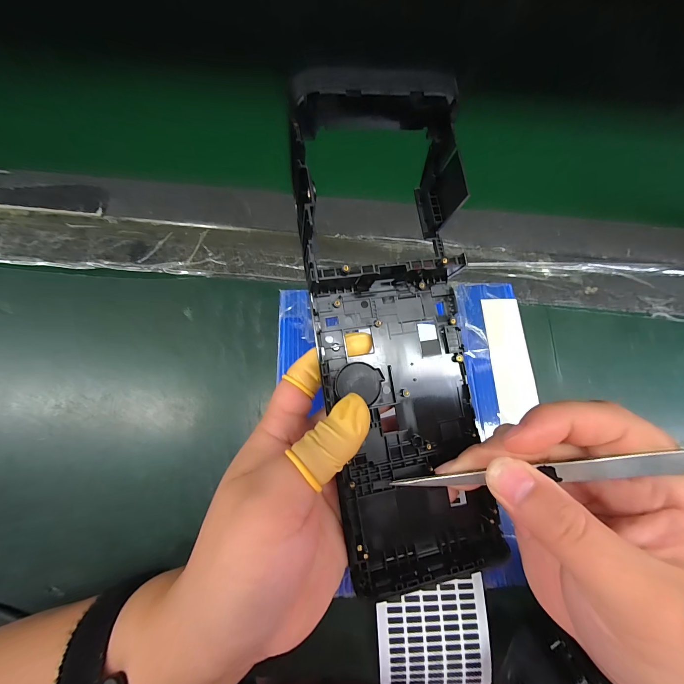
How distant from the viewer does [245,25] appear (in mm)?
714

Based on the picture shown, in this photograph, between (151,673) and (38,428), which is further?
(38,428)

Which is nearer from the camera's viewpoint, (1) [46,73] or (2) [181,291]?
(2) [181,291]

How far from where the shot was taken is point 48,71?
544 millimetres

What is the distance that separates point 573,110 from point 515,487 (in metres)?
0.732

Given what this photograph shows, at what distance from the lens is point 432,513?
0.143 m

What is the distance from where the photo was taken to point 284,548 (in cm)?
9.6

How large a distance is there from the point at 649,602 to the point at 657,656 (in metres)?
0.016

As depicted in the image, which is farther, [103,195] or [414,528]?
[103,195]

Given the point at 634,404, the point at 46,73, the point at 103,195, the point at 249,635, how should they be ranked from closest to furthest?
the point at 249,635 → the point at 634,404 → the point at 103,195 → the point at 46,73

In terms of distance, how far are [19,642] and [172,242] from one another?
24.8 centimetres

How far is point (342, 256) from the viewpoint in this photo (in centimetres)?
24.8

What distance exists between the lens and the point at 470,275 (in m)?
0.250

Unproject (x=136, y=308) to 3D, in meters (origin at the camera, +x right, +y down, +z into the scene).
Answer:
(-0.160, -0.026, 0.229)

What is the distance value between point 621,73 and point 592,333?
1.912 feet

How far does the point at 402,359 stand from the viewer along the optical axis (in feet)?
0.488

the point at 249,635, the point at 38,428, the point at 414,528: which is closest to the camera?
the point at 249,635

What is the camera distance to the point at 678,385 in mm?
232

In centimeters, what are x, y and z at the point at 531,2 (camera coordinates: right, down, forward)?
(32.3, -57.8, 50.0)

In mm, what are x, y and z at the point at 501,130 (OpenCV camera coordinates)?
(308, -407, 566)

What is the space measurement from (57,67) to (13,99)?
0.122 meters

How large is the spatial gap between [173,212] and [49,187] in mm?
110

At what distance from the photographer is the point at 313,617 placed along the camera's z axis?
0.119m
